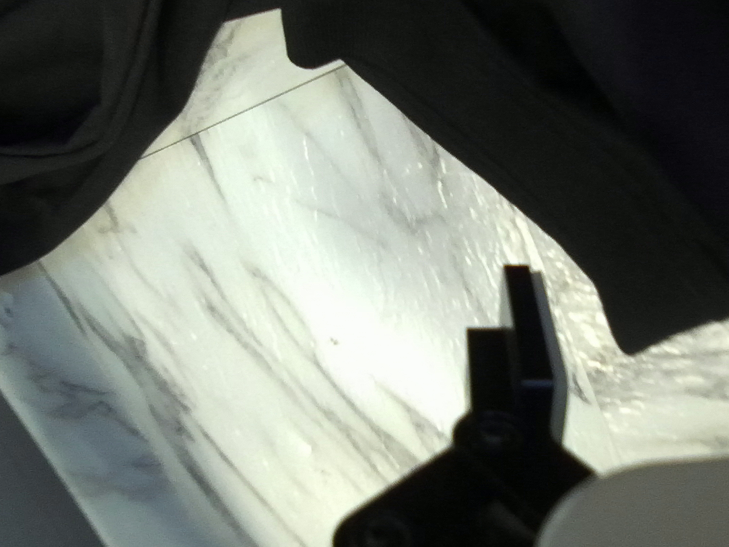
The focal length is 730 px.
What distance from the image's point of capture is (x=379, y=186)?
9.96 inches

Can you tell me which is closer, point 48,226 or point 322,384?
point 322,384

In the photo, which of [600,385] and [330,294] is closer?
[600,385]

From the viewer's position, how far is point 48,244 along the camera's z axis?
38.1 centimetres

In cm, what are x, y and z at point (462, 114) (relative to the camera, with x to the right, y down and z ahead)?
(2.9, -4.7, 21.5)

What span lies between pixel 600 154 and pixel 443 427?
0.457 ft

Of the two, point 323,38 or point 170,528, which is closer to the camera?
point 323,38

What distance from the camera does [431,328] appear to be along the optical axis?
10.61 inches

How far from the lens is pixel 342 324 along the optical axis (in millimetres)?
299

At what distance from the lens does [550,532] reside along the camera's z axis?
0.236ft

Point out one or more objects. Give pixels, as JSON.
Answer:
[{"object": "cloth", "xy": [666, 174]}]

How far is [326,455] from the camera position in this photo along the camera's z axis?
35.2 centimetres

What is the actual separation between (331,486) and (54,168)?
192 mm

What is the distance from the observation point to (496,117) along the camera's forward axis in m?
0.209

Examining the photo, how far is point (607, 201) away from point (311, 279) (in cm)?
13.3

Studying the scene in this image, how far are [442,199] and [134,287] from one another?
20.1 centimetres

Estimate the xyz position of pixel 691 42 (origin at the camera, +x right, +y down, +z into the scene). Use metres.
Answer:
(0.075, -0.053, 0.161)

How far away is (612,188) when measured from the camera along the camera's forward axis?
0.652 feet
